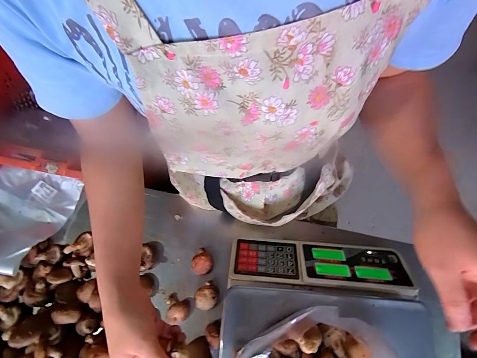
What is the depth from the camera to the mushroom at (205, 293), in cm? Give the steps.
Opposite edges: (207, 280), (207, 310)
Physical size across the view ≈ 5.7 cm
Size in pixels = 310 - 280 = 30 px
Focal length ≈ 260 px
Depth = focal length · physical size / size in pixels = 260 · 5.7 / 30 = 49.4 cm
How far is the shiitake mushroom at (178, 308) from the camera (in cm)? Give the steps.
Opposite edges: (175, 292), (175, 324)
Physical size across the view ≈ 6.1 cm
Size in pixels = 324 - 292 = 32 px
Depth = focal length · physical size / size in pixels = 260 · 6.1 / 32 = 49.6 cm
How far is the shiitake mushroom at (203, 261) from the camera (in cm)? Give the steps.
Opposite edges: (202, 247), (202, 275)
Physical size across the view ≈ 5.6 cm
Size in pixels = 275 - 247 = 28 px
Depth = focal length · physical size / size in pixels = 260 · 5.6 / 28 = 52.0 cm
